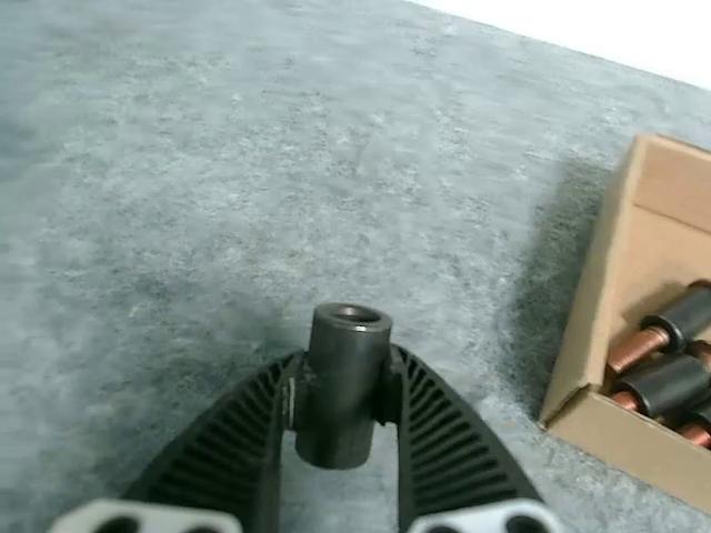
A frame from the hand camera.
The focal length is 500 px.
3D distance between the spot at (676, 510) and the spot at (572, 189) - 0.16m
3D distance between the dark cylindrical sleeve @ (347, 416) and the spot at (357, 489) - 0.06m
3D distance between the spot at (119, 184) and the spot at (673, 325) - 0.25m
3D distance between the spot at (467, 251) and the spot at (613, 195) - 0.07m
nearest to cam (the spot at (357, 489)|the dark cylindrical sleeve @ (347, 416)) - the dark cylindrical sleeve @ (347, 416)
